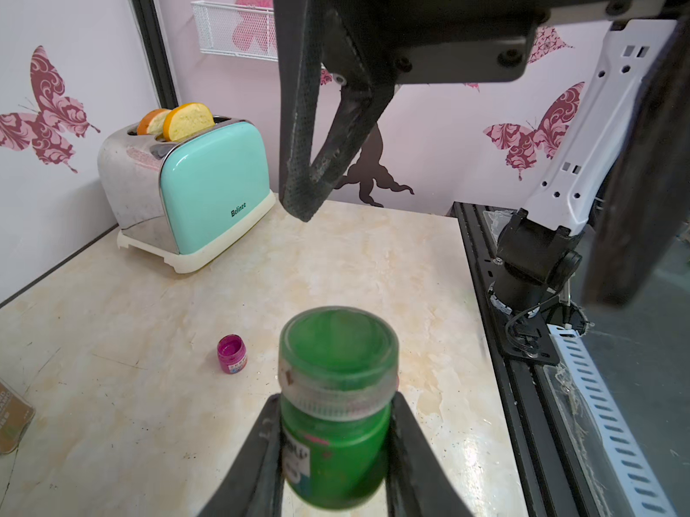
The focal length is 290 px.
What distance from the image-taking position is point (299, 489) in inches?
2.54

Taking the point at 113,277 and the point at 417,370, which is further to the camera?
the point at 113,277

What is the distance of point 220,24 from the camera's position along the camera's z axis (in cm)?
58.6

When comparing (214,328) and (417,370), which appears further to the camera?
(214,328)

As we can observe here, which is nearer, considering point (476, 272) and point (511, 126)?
point (476, 272)

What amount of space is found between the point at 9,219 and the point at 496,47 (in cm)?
67.6

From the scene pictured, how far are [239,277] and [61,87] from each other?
1.467 ft

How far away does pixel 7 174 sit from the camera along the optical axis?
0.421 meters

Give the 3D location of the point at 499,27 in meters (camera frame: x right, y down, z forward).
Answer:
(0.053, -0.074, 0.099)

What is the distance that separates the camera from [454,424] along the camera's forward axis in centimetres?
33.5

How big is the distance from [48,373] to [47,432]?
7.8cm

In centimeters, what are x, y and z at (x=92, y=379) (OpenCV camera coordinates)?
(-30.6, 13.7, 33.8)

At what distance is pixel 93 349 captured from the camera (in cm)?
36.8

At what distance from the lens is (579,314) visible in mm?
416

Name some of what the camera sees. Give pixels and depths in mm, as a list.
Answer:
- green lid (338, 345): 83 mm
- green jar (337, 430): 73 mm
- table (360, 268): 527 mm

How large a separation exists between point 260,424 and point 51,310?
0.529m

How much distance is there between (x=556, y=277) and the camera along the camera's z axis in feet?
1.231

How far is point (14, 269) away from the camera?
0.448 meters
